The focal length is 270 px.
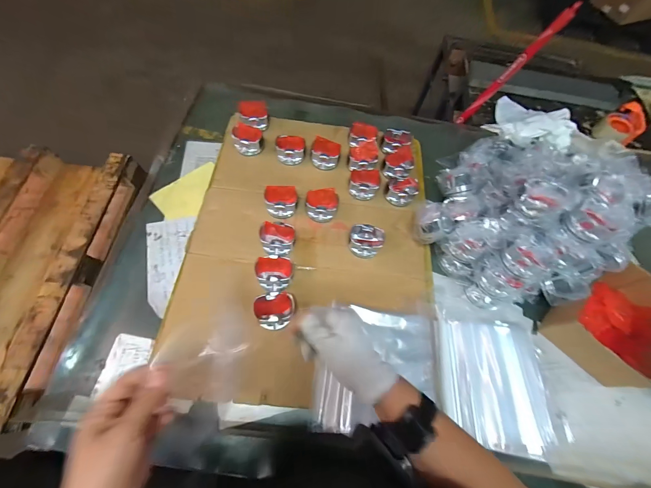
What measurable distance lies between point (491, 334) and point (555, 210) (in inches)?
9.67

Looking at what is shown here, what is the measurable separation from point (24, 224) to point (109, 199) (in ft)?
1.291

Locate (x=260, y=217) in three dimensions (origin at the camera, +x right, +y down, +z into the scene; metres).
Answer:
(-0.142, -0.057, 0.596)

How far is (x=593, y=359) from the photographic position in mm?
492

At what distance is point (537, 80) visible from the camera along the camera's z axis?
1019 millimetres

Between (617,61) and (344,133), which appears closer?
(344,133)

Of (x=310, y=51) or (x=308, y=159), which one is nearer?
(x=308, y=159)

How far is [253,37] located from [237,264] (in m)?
1.987

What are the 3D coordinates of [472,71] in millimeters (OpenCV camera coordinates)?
(452, -530, 844)

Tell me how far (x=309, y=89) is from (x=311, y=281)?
1996 mm

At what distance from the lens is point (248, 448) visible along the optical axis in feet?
1.409

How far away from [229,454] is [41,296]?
3.250 feet

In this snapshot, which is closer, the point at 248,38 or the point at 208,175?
the point at 208,175

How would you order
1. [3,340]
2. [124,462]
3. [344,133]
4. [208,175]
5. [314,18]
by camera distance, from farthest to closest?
1. [314,18]
2. [3,340]
3. [344,133]
4. [208,175]
5. [124,462]

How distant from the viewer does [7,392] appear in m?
0.852

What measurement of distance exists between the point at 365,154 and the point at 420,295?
0.345 m

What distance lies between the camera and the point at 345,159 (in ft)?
2.224

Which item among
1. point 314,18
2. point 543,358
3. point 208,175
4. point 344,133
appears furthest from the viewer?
point 314,18

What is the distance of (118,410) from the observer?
0.857ft

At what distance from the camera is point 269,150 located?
0.676 m

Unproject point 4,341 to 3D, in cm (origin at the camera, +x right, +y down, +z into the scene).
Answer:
(-123.2, 37.6, 105.1)

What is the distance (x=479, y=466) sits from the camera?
274mm

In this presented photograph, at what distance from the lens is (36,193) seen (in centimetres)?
122.3
